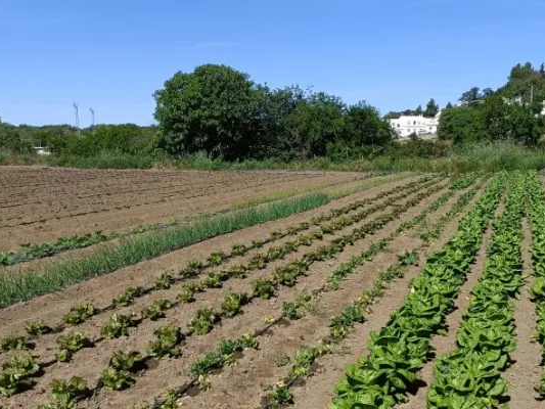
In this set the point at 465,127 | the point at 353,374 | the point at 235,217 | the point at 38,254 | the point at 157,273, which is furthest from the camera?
the point at 465,127

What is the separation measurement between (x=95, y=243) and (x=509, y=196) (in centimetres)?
1337

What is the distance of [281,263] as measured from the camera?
9749mm

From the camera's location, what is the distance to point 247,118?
4271 cm

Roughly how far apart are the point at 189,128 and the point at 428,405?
124ft

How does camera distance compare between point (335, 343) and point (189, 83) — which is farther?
point (189, 83)

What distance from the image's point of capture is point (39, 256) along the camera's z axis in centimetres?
1046

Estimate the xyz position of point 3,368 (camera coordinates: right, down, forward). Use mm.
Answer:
(-2488, 1519, 5145)

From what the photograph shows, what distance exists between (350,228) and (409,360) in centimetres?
862

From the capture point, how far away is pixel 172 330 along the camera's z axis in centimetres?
594

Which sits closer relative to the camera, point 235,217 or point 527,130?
point 235,217

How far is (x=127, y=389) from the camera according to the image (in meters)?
5.02

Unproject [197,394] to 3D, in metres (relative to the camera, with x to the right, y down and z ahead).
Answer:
(-0.66, 1.68, 4.89)

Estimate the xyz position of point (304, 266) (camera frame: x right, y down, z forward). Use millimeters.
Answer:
(530, 1032, 9162)

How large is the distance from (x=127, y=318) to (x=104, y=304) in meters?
1.00

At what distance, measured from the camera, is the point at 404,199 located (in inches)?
768

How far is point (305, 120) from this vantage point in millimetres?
43951

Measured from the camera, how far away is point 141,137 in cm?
5909

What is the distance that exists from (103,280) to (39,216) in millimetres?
8376

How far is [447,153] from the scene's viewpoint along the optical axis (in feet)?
139

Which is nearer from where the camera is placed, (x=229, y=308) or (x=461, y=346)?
(x=461, y=346)

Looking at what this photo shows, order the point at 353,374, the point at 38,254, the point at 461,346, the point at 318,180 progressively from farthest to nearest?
the point at 318,180 → the point at 38,254 → the point at 461,346 → the point at 353,374

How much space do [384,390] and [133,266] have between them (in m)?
5.83
